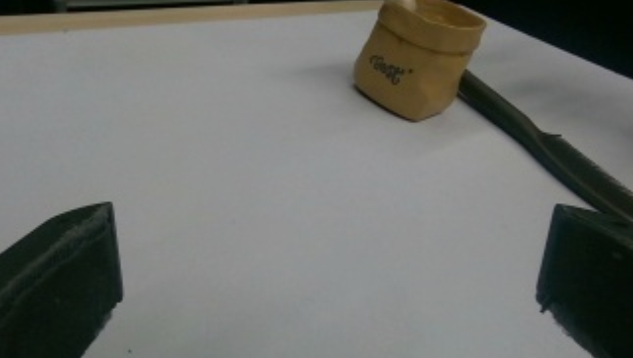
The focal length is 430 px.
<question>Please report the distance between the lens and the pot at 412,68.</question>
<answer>322 millimetres</answer>
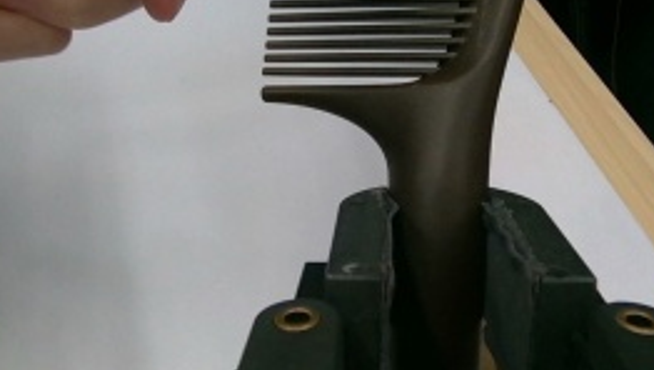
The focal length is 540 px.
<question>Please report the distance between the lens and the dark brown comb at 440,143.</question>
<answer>88 millimetres</answer>
